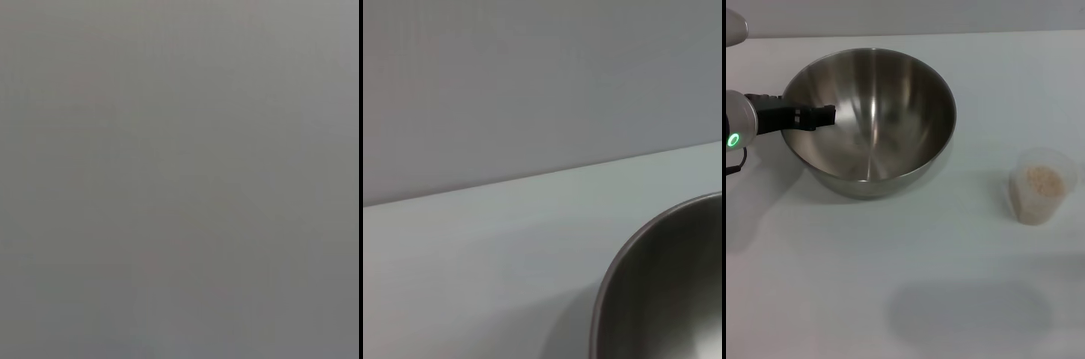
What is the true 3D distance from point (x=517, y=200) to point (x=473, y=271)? 0.072 m
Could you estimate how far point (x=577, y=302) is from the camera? 0.324 m
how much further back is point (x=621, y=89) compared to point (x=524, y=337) 0.079 m
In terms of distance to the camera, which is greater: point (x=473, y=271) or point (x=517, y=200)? point (x=517, y=200)
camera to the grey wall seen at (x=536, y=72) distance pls 0.349 m
